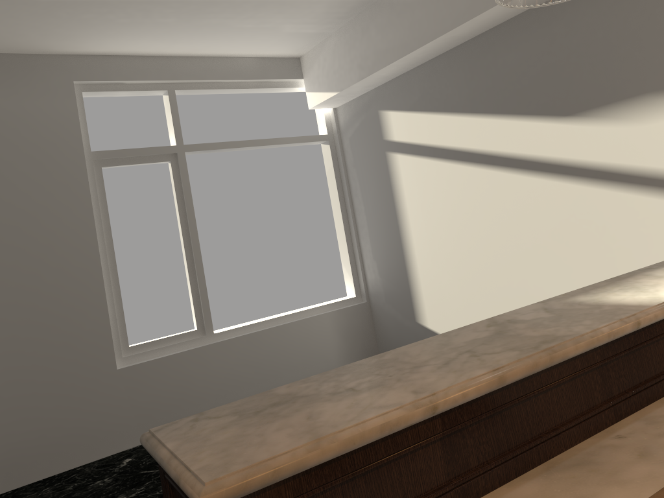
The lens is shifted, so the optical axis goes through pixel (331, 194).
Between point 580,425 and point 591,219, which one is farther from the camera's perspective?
point 591,219

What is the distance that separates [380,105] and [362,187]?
83cm

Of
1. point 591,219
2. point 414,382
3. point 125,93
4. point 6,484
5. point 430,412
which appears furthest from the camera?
point 125,93

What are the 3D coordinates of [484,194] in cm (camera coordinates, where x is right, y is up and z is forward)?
(109, 0, 408)

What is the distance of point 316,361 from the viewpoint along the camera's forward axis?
16.9 ft

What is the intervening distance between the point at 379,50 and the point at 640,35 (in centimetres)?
191

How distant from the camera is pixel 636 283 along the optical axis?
1479 mm

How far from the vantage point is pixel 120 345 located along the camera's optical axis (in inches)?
173

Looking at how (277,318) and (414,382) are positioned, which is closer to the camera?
(414,382)

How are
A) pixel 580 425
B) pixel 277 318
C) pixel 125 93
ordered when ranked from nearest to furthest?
1. pixel 580 425
2. pixel 125 93
3. pixel 277 318

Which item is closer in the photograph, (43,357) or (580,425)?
(580,425)

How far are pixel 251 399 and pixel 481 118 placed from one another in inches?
132

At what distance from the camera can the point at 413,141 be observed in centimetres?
467

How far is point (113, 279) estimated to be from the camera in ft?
14.5

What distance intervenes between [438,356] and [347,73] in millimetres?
3965

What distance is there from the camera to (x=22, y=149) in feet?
13.5

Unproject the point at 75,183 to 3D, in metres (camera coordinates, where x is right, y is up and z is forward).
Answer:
(-1.92, 0.08, 4.28)

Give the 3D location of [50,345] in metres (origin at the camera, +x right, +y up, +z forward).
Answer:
(-1.99, -1.06, 4.04)

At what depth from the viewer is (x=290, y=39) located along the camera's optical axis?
491 centimetres

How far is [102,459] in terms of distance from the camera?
161 inches

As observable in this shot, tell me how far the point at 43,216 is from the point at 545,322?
386 centimetres

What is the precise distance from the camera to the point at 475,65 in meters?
4.00

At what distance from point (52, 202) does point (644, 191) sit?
3.88 meters
